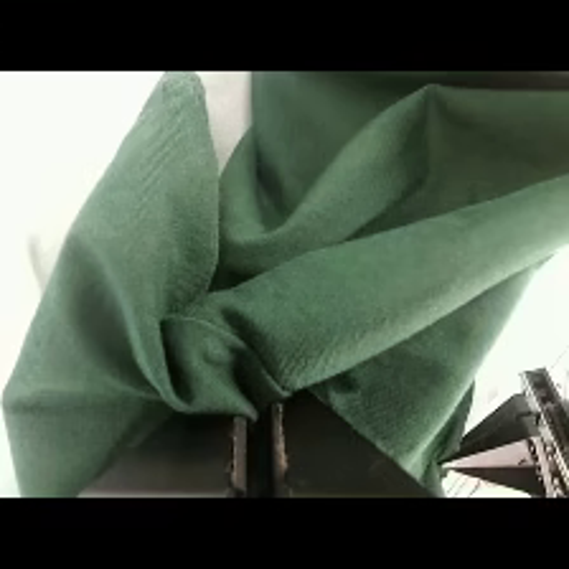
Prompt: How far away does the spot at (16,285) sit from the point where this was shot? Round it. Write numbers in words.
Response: Nineteen centimetres

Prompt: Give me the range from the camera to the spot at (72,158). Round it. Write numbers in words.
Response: Nineteen centimetres

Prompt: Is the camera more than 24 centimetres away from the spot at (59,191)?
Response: Nope

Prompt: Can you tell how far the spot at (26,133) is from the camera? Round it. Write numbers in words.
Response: Eighteen centimetres

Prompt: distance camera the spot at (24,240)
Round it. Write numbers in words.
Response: Eighteen centimetres

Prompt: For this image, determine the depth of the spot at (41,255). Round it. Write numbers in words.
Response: Nineteen centimetres

